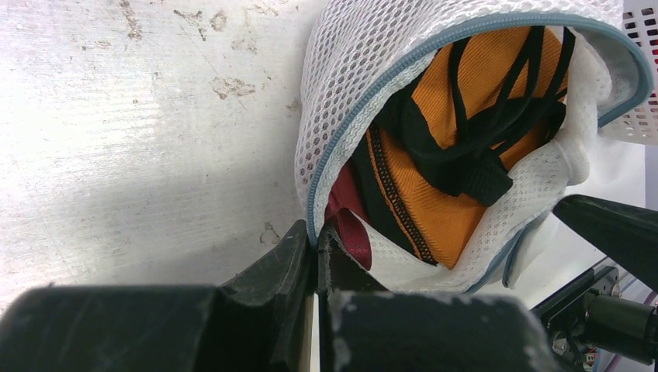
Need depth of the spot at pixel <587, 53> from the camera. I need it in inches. 6.0 in.
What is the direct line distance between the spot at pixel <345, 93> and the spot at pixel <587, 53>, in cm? 12.5 cm or so.
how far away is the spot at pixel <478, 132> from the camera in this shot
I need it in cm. It's roughly 16.5 cm from the lens.
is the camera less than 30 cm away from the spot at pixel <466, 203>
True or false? true
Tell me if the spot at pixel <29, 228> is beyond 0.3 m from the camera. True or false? false
